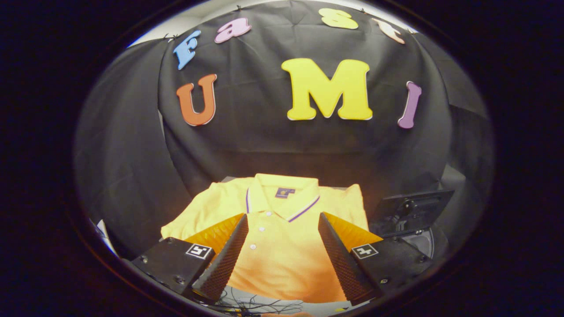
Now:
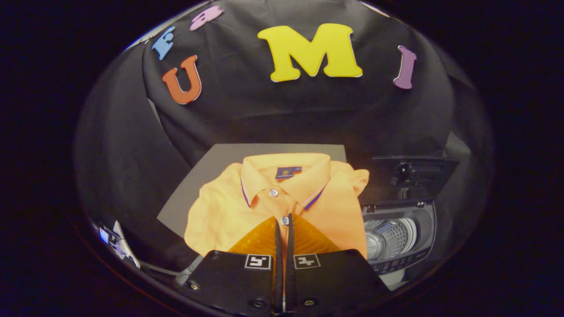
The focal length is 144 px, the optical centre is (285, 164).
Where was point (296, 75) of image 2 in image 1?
[312, 115]
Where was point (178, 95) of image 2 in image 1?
[189, 114]
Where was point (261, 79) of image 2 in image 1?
[278, 114]
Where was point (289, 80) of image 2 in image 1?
[305, 119]
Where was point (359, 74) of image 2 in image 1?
[369, 116]
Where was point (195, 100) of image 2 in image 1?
[206, 124]
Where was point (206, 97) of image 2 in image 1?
[218, 124]
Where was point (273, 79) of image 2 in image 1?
[289, 117]
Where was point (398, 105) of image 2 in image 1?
[399, 146]
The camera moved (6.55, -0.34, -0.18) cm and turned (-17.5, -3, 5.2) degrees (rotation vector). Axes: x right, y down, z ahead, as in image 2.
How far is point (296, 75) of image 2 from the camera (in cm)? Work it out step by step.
In image 1: (312, 115)
Lens distortion: too large to triangulate
Estimated depth ≈ 46.2 cm
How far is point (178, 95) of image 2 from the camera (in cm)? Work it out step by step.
In image 1: (189, 114)
Lens distortion: too large to triangulate
Estimated depth ≈ 56.3 cm
